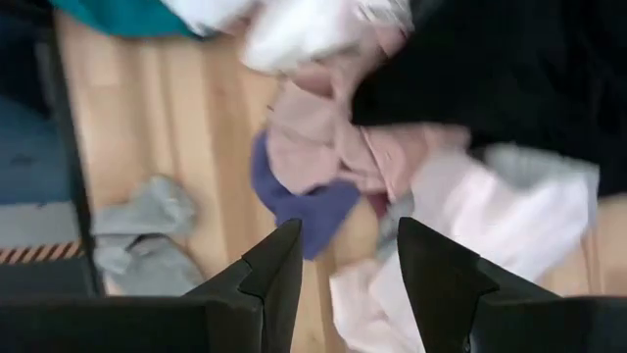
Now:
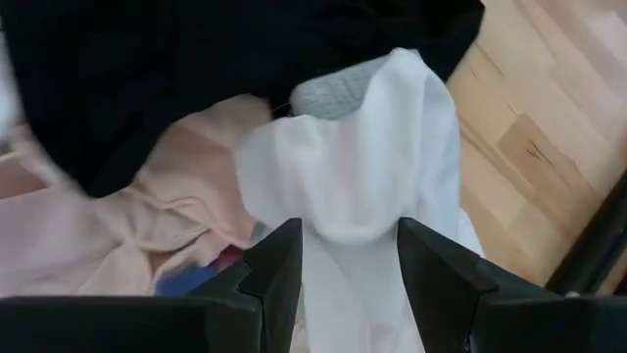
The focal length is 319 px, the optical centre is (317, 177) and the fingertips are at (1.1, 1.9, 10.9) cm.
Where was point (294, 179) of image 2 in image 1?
[460, 200]
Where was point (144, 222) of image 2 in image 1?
[352, 145]
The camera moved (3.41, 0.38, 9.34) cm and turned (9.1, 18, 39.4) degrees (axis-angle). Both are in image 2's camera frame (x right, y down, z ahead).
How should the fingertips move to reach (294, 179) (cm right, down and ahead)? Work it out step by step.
Same point in image 1: (460, 200)
Lens distortion: small
With the camera's turn undone = (460, 200) rotated by (-9.1, -18, -39.4) degrees = (358, 187)
Parallax in x = 358 - 294 = 64 px
Pixels from centre = 358 - 317 = 41 px
Depth = (focal length · move right - pixels from centre · move ahead) / parallax = (319 · 3.41 - 41 · 9.34) / 64 = (1087.79 - 382.94) / 64 = 704.85 / 64 = 11.0 cm
Right of the camera = (x - centre x) · depth / focal length = (294 - 317) · 11.0 / 319 = -0.8 cm
Down from the camera = (y - centre y) · depth / focal length = (179 - 177) · 11.0 / 319 = 0.1 cm
From the fingertips = (right, down, depth) - fingertips = (-0.8, 0.1, 11.0) - (1.1, 1.9, 10.9) = (-1.9, -1.8, 0.1) cm
Would closing now pinch that exact spot? maybe
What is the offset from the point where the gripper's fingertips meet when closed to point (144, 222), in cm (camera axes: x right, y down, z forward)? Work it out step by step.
Same point in image 1: (352, 145)
Lens distortion: small
With the camera's turn undone = (352, 145) rotated by (-9.1, -18, -39.4) degrees = (247, 211)
Parallax in x = 247 - 144 = 103 px
Pixels from centre = 247 - 317 = -70 px
Depth = (focal length · move right - pixels from centre · move ahead) / parallax = (319 · 3.41 - (-70) · 9.34) / 103 = (1087.79 - (-653.8)) / 103 = 1741.59 / 103 = 16.9 cm
Right of the camera = (x - centre x) · depth / focal length = (144 - 317) · 16.9 / 319 = -9.2 cm
Down from the camera = (y - centre y) · depth / focal length = (222 - 177) · 16.9 / 319 = 2.4 cm
From the fingertips = (right, down, depth) - fingertips = (-9.2, 2.4, 16.9) - (1.1, 1.9, 10.9) = (-10.3, 0.5, 6.0) cm
Would closing now pinch that exact spot? no
